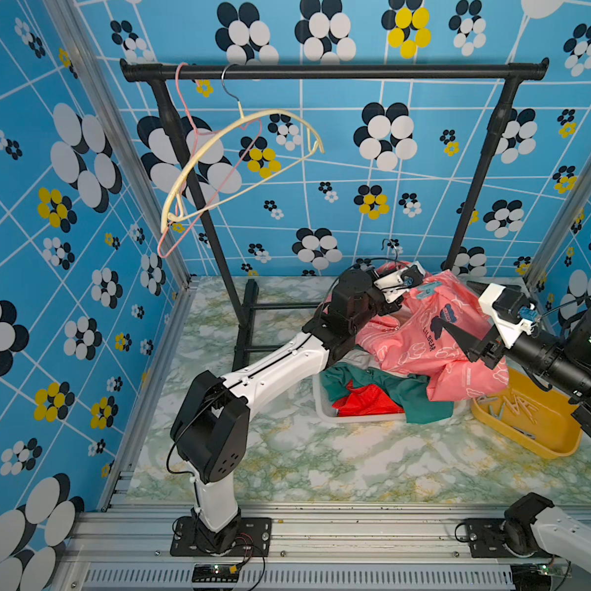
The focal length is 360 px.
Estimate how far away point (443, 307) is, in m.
0.663
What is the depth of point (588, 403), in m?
0.420
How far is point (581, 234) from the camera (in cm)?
102.3
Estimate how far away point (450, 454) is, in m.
0.863
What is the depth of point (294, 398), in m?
0.959
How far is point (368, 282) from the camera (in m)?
0.617
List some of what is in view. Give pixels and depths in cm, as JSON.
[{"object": "red white rainbow jacket", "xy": [367, 400], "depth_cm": 84.3}]
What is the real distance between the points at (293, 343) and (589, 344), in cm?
39.7
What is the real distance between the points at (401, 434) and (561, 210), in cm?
79.3
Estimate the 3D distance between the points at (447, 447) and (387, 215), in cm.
66.4
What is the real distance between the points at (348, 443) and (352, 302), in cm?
43.5
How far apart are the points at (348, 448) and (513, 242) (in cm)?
81.7
